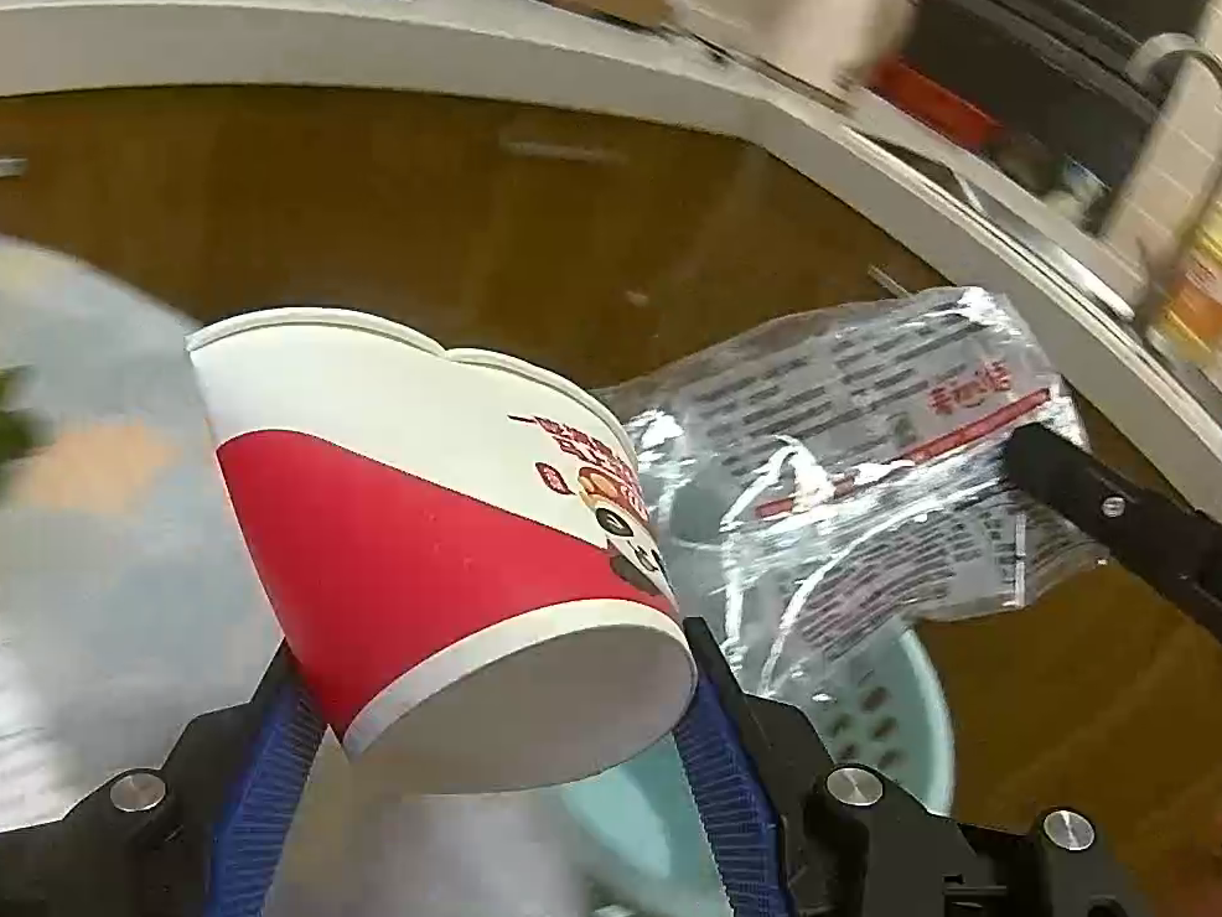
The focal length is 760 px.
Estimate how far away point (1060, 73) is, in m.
0.861
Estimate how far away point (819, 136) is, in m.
0.658
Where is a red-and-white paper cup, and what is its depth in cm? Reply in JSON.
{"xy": [470, 626], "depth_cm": 9.1}
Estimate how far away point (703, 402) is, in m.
0.202
